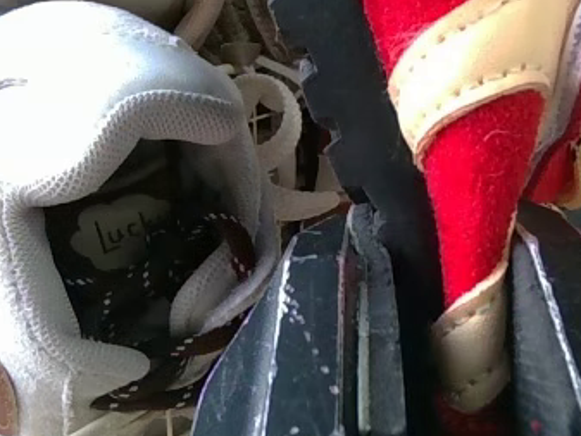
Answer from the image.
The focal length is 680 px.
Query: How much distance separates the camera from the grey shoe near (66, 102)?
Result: Its depth is about 122 mm.
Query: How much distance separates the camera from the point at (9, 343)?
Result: Its depth is about 135 mm.
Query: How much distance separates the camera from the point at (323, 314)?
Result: Its depth is about 64 mm.
